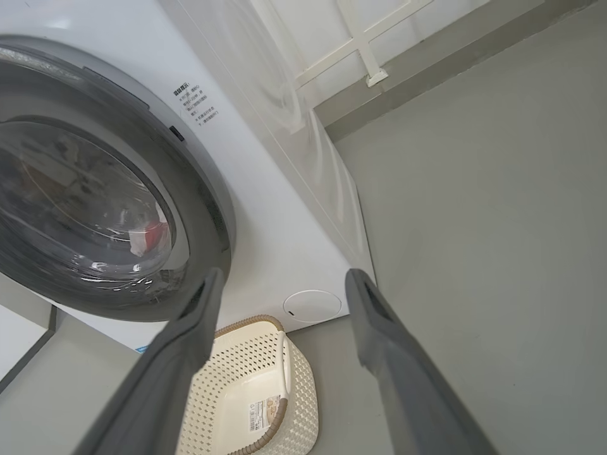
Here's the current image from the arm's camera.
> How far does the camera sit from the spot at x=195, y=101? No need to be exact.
0.33 meters
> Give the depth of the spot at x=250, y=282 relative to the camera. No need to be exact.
0.55 meters
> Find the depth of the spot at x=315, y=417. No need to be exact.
0.48 meters
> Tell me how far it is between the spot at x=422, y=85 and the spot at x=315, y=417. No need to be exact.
1.01 meters
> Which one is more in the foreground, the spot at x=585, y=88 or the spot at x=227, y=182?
the spot at x=227, y=182
